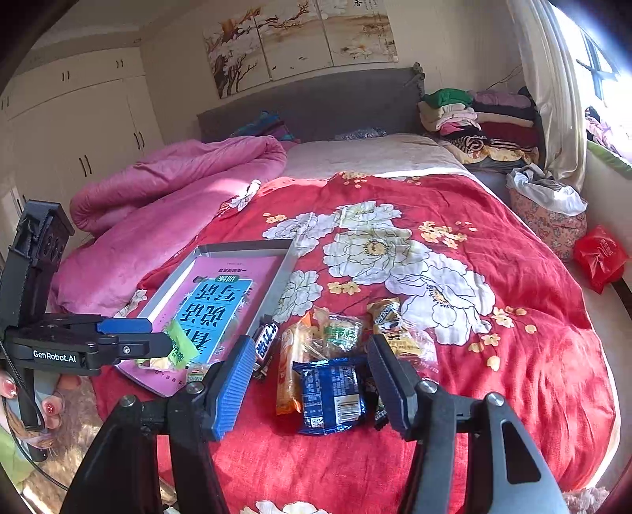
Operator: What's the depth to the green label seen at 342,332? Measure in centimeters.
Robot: About 23.6 centimeters.
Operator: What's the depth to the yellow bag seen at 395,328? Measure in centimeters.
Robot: About 20.9 centimeters.
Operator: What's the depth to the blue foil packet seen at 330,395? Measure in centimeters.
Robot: About 18.7 centimeters.
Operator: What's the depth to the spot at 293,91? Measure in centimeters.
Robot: About 167.0 centimeters.
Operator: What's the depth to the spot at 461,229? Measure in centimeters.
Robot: About 37.7 centimeters.
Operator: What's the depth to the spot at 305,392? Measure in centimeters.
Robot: About 18.9 centimeters.
